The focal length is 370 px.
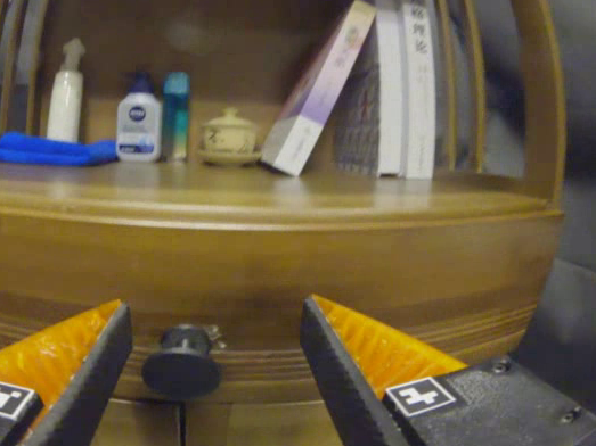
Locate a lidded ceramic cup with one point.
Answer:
(228, 134)

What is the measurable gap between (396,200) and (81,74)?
0.479m

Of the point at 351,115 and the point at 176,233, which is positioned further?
the point at 351,115

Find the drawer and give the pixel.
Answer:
(209, 280)

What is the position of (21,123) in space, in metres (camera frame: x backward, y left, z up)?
(-0.388, 0.385, 0.147)

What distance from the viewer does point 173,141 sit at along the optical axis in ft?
1.524

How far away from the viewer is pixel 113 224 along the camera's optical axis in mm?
165

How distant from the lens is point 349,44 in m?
0.346

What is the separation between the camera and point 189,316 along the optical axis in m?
0.188

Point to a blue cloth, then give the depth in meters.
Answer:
(49, 148), 0.327 meters

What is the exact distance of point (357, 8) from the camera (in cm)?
33.7

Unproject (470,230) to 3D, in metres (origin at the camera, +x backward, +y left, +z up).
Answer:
(-0.215, -0.110, -0.010)

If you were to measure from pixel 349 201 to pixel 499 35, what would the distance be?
32.38 inches

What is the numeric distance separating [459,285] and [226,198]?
169mm

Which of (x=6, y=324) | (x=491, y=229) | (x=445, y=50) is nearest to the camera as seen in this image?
(x=6, y=324)

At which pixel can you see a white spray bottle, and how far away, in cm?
(65, 93), 39.1 cm

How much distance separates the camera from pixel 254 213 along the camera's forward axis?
192 millimetres

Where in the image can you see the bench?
(209, 190)

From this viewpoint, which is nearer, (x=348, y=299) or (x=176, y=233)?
(x=176, y=233)

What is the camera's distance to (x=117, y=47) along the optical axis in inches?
16.80

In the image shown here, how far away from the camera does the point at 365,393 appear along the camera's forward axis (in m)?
0.093

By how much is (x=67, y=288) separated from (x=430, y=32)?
17.51 inches
